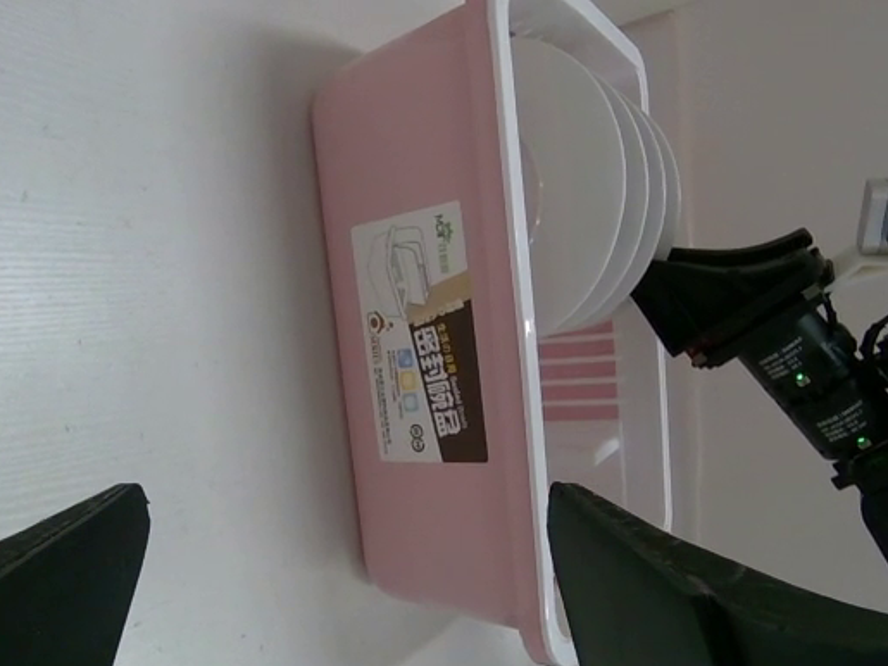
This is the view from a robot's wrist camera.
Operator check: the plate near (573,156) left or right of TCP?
right
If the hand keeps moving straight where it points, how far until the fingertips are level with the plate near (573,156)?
10.1 in
